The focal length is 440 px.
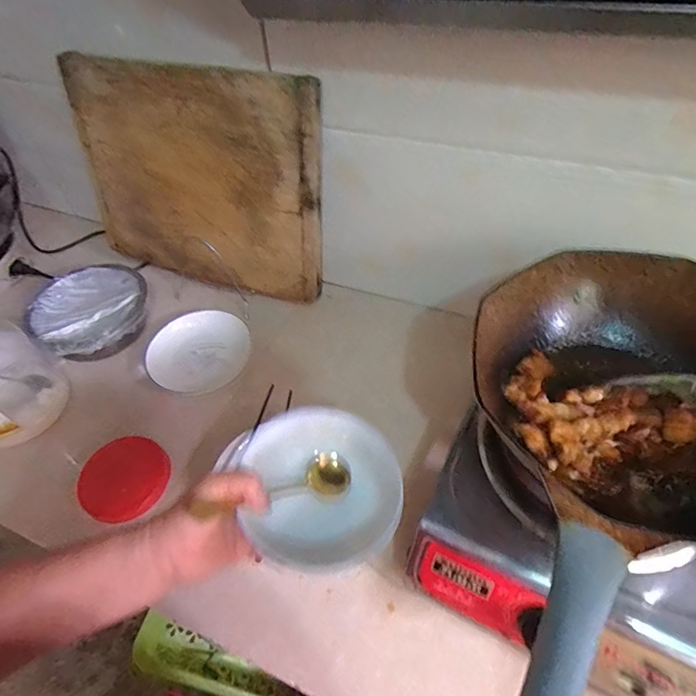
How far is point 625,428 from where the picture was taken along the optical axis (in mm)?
454

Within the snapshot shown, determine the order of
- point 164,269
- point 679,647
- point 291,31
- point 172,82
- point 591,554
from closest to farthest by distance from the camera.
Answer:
point 591,554 < point 679,647 < point 291,31 < point 172,82 < point 164,269

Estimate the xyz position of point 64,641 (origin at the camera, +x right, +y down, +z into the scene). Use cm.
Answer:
(-20.1, 20.8, 31.6)

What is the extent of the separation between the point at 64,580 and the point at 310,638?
294 millimetres

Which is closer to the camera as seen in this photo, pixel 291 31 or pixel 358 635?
pixel 358 635

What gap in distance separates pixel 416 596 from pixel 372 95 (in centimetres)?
67.7

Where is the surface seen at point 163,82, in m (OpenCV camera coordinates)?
(-0.270, -0.389, 0.652)

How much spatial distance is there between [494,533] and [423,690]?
176 millimetres

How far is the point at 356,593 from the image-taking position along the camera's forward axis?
0.52 m

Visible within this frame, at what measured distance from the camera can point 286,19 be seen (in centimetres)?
54.7

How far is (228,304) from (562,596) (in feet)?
2.54

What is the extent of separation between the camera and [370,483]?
401mm

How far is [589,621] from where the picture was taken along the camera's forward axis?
27.8 cm

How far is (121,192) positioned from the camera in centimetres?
78.4

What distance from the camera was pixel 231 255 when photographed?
0.77 metres

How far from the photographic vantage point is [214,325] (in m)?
0.80

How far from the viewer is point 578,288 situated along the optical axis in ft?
1.75

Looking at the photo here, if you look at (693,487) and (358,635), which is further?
(358,635)

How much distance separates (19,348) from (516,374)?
0.74 metres

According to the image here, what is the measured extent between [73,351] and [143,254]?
287 millimetres

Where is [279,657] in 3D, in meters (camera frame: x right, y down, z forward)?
(-0.077, 0.344, 0.494)

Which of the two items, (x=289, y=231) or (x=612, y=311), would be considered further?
(x=289, y=231)

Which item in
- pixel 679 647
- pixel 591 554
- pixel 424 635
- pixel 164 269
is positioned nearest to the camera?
pixel 591 554
